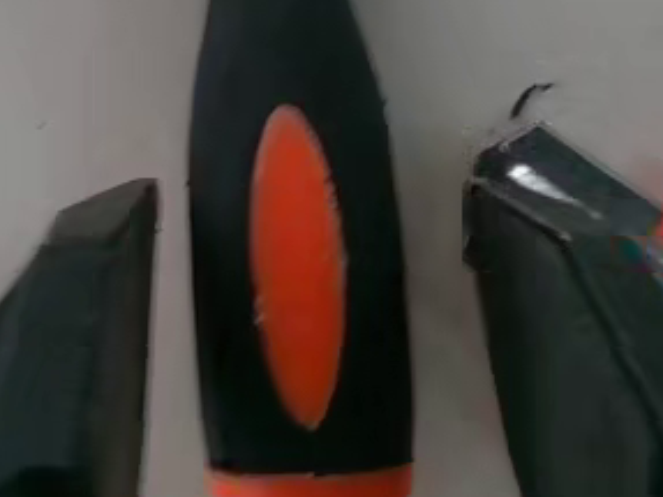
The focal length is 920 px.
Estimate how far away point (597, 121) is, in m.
0.110
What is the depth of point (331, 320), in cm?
9.6
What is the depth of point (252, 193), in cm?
9.8
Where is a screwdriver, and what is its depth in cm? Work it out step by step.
Pixel: (294, 213)
Opposite edges: (195, 91), (375, 79)
Size in the image = sqrt((375 - 195)^2 + (91 - 79)^2) = 180 px
Actual size: about 2.0 cm
Distance from the camera = focal length * actual size / size in the image = 920 * 2.0 / 180 = 10.2 cm
